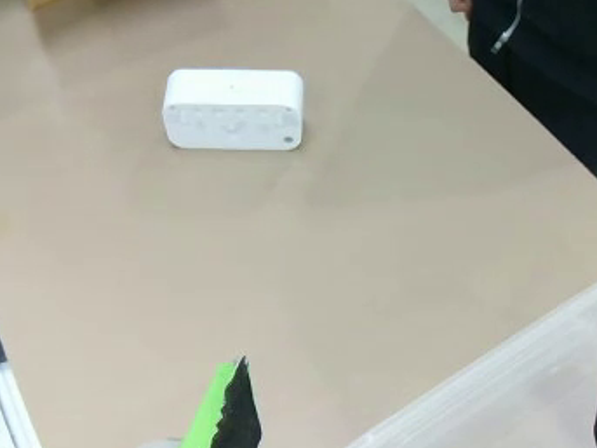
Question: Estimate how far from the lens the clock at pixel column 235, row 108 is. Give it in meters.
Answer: 0.589 meters

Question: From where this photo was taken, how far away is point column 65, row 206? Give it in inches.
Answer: 23.8 inches

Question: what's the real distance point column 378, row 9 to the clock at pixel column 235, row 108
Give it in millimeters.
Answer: 300 millimeters

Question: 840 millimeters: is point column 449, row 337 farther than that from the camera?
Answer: no

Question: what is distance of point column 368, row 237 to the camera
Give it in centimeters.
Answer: 58.4 centimeters

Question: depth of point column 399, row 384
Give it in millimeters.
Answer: 505 millimeters

